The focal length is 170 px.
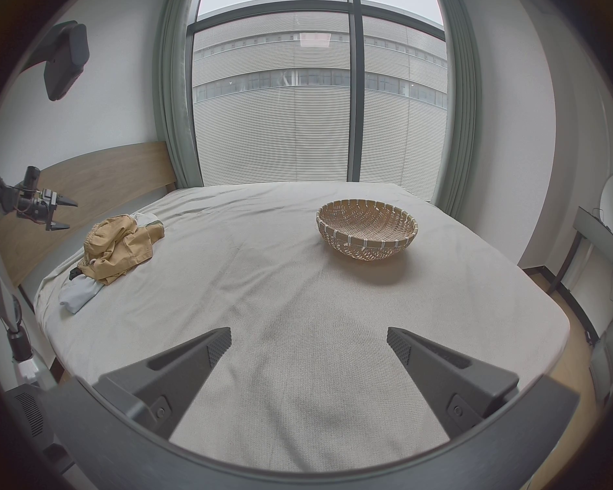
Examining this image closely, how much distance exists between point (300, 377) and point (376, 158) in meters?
1.53

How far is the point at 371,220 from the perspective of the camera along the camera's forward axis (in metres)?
0.55

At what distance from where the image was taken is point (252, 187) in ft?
3.75

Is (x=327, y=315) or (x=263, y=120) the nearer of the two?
(x=327, y=315)

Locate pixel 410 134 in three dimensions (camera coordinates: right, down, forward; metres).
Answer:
(0.880, -0.938, 1.118)

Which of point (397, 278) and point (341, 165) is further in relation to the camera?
point (341, 165)

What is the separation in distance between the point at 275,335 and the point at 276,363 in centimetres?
4.6

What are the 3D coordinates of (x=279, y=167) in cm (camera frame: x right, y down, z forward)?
(-23.6, -68.5, 139.7)

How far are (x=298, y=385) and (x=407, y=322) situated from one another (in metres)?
0.20

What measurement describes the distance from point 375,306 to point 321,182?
1.13m

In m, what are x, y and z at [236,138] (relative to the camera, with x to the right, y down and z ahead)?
(-0.614, -0.931, 1.263)

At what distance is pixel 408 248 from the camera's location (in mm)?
435

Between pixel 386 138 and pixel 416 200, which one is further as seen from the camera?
pixel 386 138

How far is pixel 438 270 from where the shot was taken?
1.134 feet

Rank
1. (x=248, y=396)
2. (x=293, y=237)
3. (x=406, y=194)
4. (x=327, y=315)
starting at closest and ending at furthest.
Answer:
(x=248, y=396) < (x=327, y=315) < (x=293, y=237) < (x=406, y=194)

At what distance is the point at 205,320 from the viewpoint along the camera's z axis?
25.8 cm

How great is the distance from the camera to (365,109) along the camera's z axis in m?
1.06

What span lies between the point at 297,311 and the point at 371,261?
217 millimetres

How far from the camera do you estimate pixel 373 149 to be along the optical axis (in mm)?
1225

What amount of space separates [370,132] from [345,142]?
0.761 ft

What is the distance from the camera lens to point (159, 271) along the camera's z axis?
367 millimetres

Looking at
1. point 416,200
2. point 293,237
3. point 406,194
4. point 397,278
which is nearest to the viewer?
point 397,278

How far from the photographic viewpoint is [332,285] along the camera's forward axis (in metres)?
0.33
